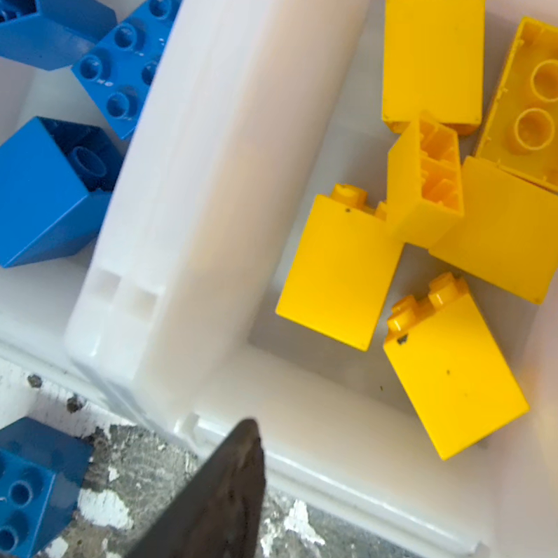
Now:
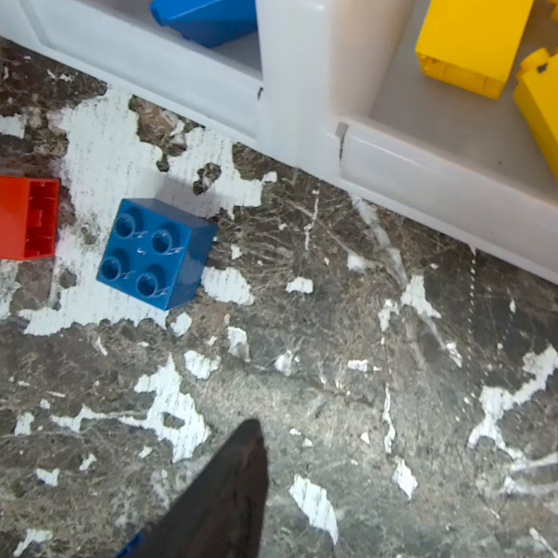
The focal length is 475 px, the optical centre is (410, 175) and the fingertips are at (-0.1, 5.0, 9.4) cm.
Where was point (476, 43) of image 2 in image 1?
[336, 311]
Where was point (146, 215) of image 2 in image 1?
[7, 460]
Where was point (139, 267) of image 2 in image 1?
out of view
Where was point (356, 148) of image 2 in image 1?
[206, 435]
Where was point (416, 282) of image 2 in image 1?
[298, 506]
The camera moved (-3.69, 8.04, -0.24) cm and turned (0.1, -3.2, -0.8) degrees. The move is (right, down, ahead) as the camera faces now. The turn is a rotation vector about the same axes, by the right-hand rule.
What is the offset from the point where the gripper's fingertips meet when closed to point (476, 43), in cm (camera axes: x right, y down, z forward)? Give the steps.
In image 1: (336, 311)
Lens distortion: small
Without the rotation = (336, 311) rotated by (-0.1, 3.2, 0.8) degrees = (361, 310)
Disparity in y = 310 - 43 = 267 px
Pixels from centre = 310 - 175 = 135 px
Depth = (focal length * move down - pixels from centre * move ahead) / disparity = (475 * 8.04 - 135 * (-0.24)) / 267 = (3819 - (-32.4)) / 267 = 3851.4 / 267 = 14.4 cm
Right of the camera ≈ 2.0 cm
Down from the camera ≈ -3.8 cm
Offset = (right, down, depth) - fingertips = (2.0, -3.8, 14.4) - (-0.1, 5.0, 9.4) = (2.1, -8.8, 5.0) cm
Between the fingers? no
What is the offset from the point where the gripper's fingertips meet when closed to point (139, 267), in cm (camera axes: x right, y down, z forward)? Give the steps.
In image 1: out of view, so can't triangulate
Estimated depth ≈ 18.2 cm
Right of the camera ≈ -10.4 cm
Down from the camera ≈ 3.3 cm
Offset = (right, down, depth) - fingertips = (-10.4, 3.3, 18.2) - (-0.1, 5.0, 9.4) = (-10.3, -1.7, 8.8) cm
Between the fingers? no
